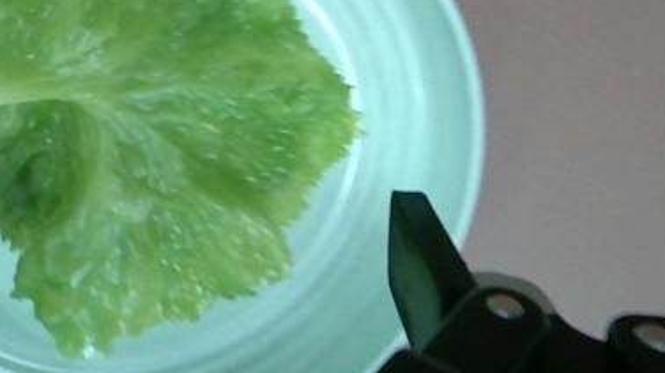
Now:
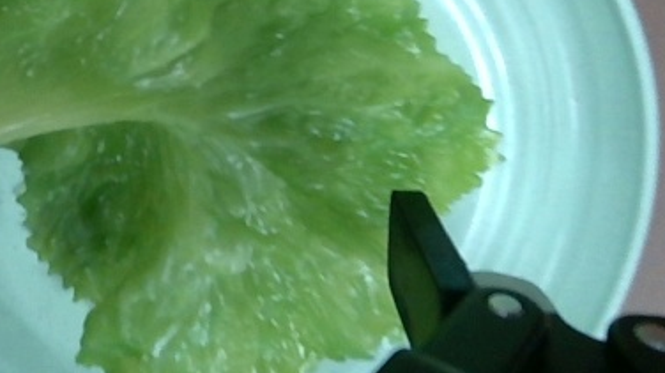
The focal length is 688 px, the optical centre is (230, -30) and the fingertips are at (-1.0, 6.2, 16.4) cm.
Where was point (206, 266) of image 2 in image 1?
[113, 216]
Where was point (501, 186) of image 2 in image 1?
[366, 155]
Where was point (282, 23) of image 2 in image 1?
[179, 23]
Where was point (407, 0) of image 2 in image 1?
[284, 5]
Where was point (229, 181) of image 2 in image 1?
[133, 148]
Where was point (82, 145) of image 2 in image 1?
[15, 120]
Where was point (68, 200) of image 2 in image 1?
[5, 167]
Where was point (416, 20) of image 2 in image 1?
[292, 21]
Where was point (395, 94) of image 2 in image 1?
[269, 80]
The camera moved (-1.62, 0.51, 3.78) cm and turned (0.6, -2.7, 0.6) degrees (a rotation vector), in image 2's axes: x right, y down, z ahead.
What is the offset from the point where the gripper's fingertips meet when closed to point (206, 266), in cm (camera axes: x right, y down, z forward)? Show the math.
Same point in image 1: (113, 216)
Lens distortion: small
Without the rotation = (113, 216) rotated by (-0.6, 2.7, -0.6) degrees = (148, 223)
Shift in x = 148 − 206 = -58 px
Pixels from centre = 148 − 230 = -82 px
Depth = (focal length × move right − pixels from centre × move ahead) ÷ shift = (688 × (-1.62) − (-82) × 3.78) ÷ (-58) = (-1114.56 − (-309.96)) ÷ (-58) = -804.6 ÷ (-58) = 13.9 cm
Right of the camera = (x − centre x) × depth ÷ focal length = (206 − 230) × 13.9 ÷ 688 = -0.5 cm
Down from the camera = (y − centre y) × depth ÷ focal length = (266 − (-30)) × 13.9 ÷ 688 = 6.0 cm
Offset = (right, down, depth) − fingertips = (-0.5, 6.0, 13.9) − (-1.0, 6.2, 16.4) = (0.5, -0.2, -2.5) cm
Would the fingertips close on that exact spot? maybe
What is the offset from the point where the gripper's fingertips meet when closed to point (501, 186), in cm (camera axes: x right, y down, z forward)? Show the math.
Same point in image 1: (366, 155)
Lens distortion: small
Without the rotation = (366, 155) rotated by (-0.6, 2.7, -0.6) degrees = (402, 163)
Shift in x = 402 − 501 = -99 px
Pixels from centre = 402 − 230 = 172 px
Depth = (focal length × move right − pixels from centre × move ahead) ÷ shift = (688 × (-1.62) − 172 × 3.78) ÷ (-99) = (-1114.56 − 650.16) ÷ (-99) = -1764.72 ÷ (-99) = 17.8 cm
Right of the camera = (x − centre x) × depth ÷ focal length = (501 − 230) × 17.8 ÷ 688 = 7.0 cm
Down from the camera = (y − centre y) × depth ÷ focal length = (186 − (-30)) × 17.8 ÷ 688 = 5.6 cm
Offset = (right, down, depth) − fingertips = (7.0, 5.6, 17.8) − (-1.0, 6.2, 16.4) = (8.0, -0.6, 1.4) cm
Would the fingertips close on that exact spot? no
